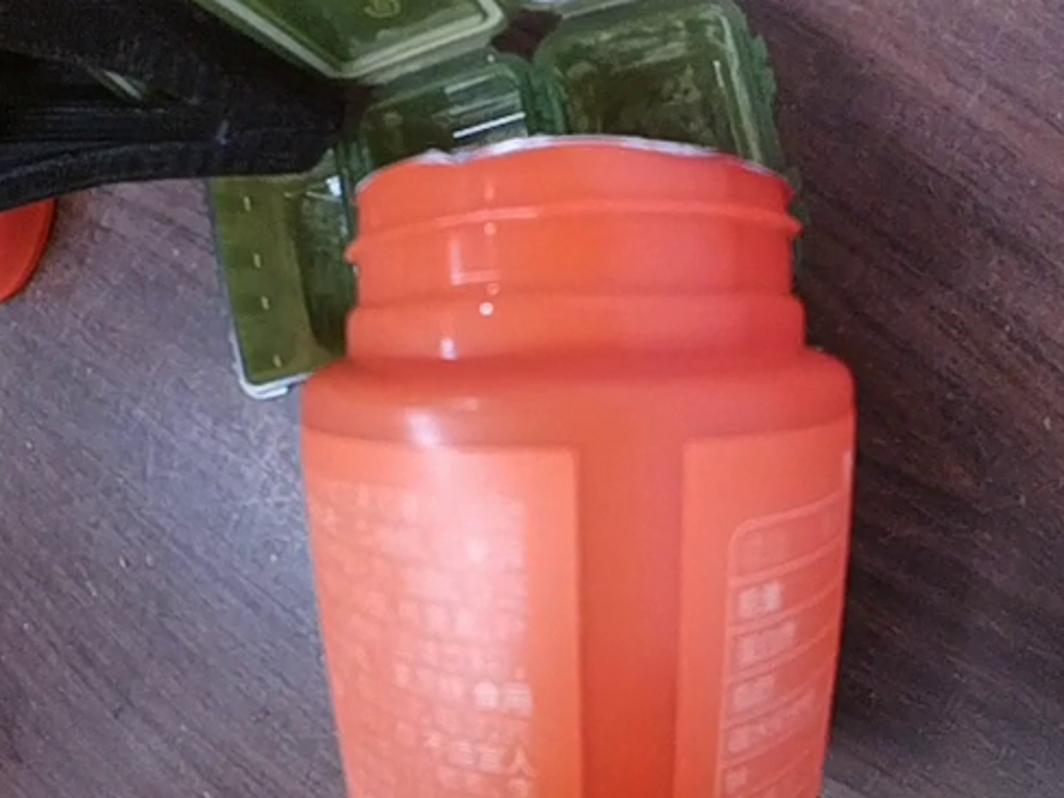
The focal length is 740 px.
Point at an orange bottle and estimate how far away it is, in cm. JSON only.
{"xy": [578, 437], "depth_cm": 5.2}
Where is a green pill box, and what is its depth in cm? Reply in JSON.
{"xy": [360, 1], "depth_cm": 7.7}
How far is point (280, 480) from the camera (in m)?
0.13
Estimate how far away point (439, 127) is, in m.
0.10
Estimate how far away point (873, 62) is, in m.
0.10
